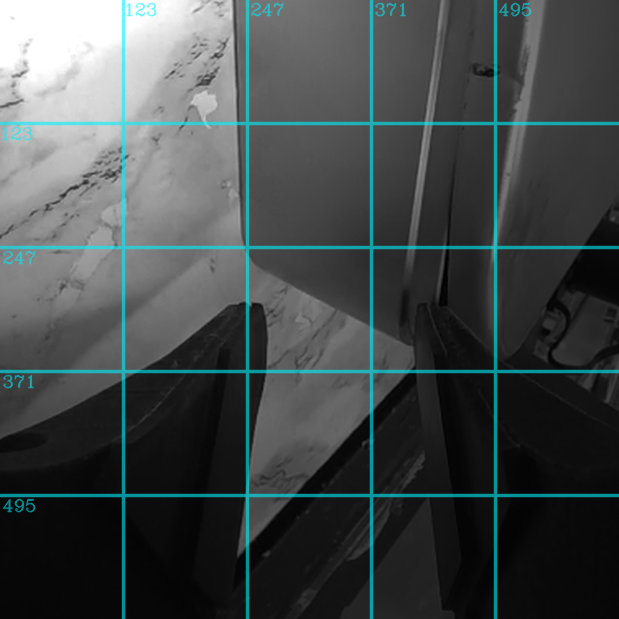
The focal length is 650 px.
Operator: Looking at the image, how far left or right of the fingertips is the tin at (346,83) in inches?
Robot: Approximately 0.1 inches right.
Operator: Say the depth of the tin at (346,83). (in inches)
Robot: Its depth is about 5.4 inches.
